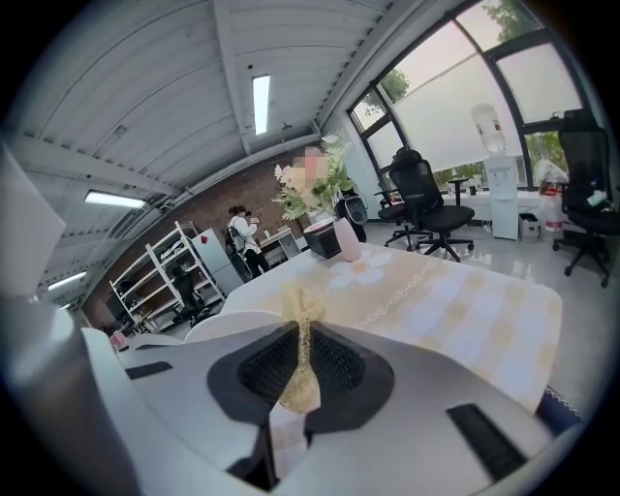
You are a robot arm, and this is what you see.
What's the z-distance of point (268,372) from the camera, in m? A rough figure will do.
Approximately 0.07 m.
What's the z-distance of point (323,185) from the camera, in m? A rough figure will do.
Approximately 0.30 m.
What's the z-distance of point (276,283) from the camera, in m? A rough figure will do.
Approximately 0.52 m.
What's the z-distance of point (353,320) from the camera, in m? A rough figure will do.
Approximately 0.23 m.
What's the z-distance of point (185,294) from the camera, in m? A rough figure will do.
Approximately 1.89 m.
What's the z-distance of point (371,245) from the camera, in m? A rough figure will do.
Approximately 0.45 m.
